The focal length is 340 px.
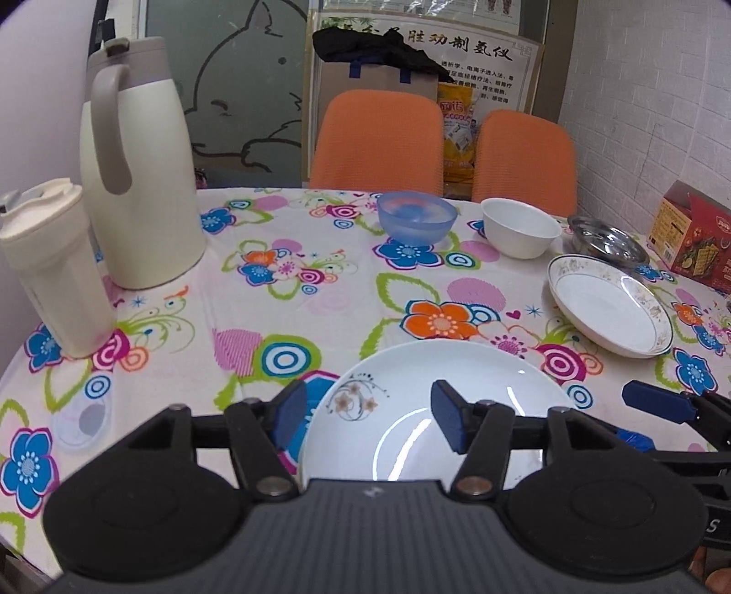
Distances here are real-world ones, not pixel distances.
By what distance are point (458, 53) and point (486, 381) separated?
1.348m

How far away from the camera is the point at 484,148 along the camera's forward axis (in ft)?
2.866

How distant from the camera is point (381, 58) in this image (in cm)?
93.2

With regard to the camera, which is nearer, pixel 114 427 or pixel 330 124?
pixel 114 427

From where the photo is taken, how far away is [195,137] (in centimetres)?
127.6

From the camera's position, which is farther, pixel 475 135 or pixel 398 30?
pixel 475 135

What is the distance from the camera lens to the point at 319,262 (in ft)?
1.185

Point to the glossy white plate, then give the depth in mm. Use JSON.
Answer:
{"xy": [411, 411], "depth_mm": 210}

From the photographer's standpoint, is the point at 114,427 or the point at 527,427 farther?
the point at 114,427

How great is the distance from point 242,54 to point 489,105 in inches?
41.65

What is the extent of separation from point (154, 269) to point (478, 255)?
371mm

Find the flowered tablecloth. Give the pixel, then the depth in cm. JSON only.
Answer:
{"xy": [283, 320], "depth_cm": 28.6}

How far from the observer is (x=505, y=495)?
2.25 inches

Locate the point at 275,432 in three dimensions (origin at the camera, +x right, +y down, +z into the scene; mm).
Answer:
(-32, 40, 98)

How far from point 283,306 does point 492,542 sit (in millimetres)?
278

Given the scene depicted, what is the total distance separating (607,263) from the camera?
36.8 cm

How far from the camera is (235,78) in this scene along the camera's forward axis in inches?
44.30

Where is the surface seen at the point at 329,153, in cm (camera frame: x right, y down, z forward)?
(-13.1, -41.2, 86.6)

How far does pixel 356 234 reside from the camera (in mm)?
417
